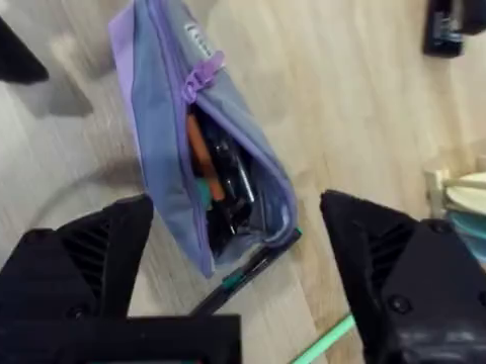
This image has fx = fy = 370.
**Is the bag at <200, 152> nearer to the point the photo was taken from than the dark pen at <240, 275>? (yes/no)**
yes

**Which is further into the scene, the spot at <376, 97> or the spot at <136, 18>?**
the spot at <376, 97>

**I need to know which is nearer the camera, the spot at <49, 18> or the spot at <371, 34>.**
the spot at <49, 18>

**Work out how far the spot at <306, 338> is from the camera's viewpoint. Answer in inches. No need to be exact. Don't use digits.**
fifteen inches

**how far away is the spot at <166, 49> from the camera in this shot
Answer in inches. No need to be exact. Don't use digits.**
nine inches

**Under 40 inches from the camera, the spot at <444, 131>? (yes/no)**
yes

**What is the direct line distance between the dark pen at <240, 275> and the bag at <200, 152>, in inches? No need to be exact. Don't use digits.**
five inches

